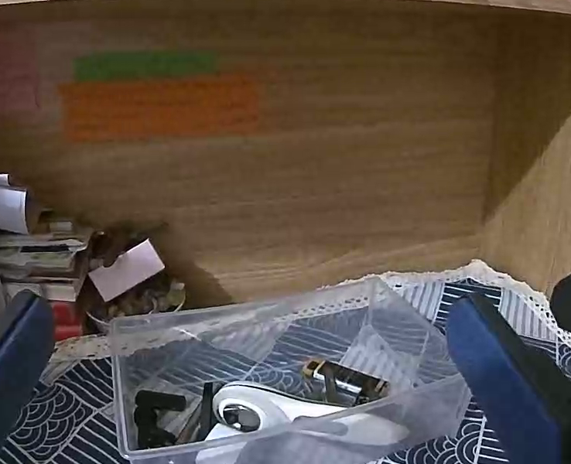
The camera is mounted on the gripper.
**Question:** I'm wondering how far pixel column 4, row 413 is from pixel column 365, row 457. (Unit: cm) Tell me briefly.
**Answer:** Measured in 3D, the distance from pixel column 365, row 457 to pixel column 4, row 413 is 30.9 cm.

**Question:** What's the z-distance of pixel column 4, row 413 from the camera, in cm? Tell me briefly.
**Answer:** Looking through the camera, pixel column 4, row 413 is about 7.8 cm away.

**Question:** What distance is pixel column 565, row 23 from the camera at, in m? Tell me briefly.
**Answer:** Pixel column 565, row 23 has a depth from the camera of 0.414 m.

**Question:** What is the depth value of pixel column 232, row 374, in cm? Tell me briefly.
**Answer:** The range from the camera to pixel column 232, row 374 is 43.9 cm.

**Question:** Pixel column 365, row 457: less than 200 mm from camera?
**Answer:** No.

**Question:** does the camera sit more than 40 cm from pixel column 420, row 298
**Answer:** Yes.

